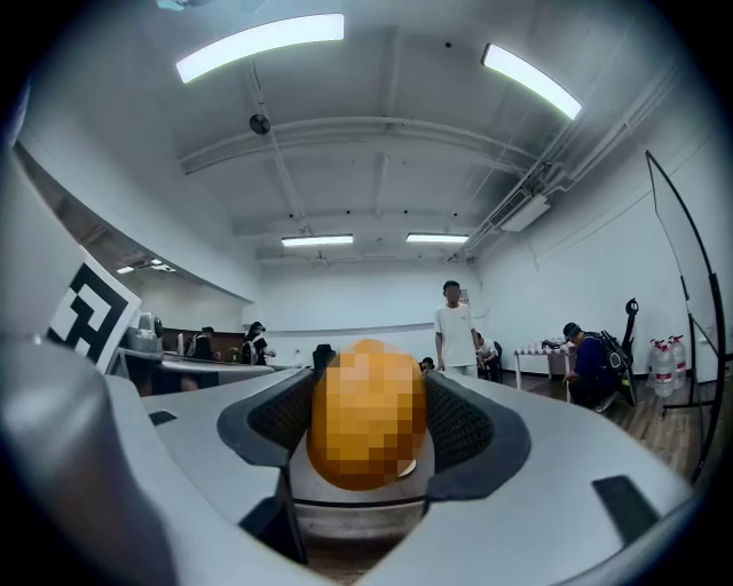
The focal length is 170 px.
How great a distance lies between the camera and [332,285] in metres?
4.38

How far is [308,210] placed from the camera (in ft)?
10.19

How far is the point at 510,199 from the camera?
7.383ft

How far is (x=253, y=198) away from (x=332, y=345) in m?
3.50

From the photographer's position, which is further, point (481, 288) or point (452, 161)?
point (481, 288)

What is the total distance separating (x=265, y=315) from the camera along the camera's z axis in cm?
405.9

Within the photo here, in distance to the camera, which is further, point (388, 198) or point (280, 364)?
point (280, 364)

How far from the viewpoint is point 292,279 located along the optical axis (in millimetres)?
4368

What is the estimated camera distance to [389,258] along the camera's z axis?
14.251ft

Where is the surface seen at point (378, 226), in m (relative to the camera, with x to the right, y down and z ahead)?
(0.221, -1.278, 3.593)

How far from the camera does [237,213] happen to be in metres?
2.86

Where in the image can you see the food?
(368,418)

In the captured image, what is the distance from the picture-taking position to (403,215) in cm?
344.1

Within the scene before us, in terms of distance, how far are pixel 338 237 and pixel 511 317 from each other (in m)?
4.19

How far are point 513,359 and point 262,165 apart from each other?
6.21 meters

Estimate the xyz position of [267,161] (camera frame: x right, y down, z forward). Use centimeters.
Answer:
(-147.8, -182.2, 202.6)

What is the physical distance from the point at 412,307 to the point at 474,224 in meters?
2.53

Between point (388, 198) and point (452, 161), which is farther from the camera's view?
point (388, 198)
